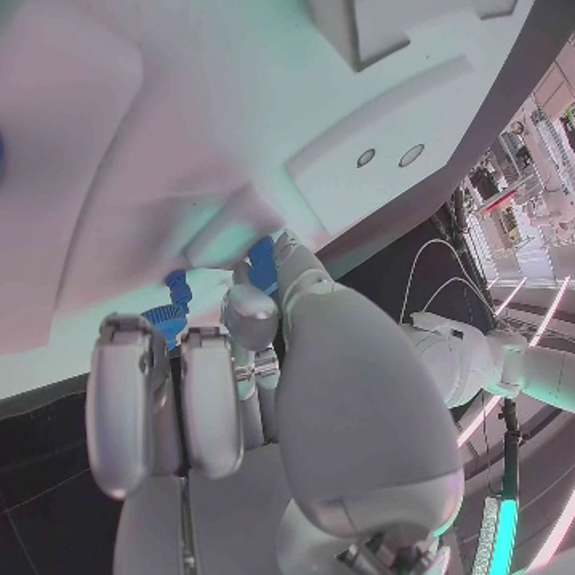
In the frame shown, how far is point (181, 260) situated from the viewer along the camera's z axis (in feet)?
0.389

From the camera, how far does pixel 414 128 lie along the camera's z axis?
0.103 m

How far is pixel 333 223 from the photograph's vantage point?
184 mm

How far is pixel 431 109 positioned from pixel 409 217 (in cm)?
32.5

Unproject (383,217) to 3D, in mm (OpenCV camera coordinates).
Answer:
(134, -82, 282)

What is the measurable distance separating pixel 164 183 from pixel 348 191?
0.116 metres

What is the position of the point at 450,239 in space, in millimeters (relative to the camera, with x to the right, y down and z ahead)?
(519, -136, 570)

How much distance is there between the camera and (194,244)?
0.363 feet

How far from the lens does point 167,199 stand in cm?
7.7

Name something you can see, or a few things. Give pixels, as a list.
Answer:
- small blue peg (261, 265)

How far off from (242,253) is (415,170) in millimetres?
159

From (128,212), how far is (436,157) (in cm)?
23.1

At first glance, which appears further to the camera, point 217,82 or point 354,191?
point 354,191

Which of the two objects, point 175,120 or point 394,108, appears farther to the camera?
point 394,108

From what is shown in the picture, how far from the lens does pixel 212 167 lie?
0.253ft

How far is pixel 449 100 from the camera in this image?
0.088 meters

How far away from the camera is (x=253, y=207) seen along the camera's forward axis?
110 millimetres

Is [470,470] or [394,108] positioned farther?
[470,470]
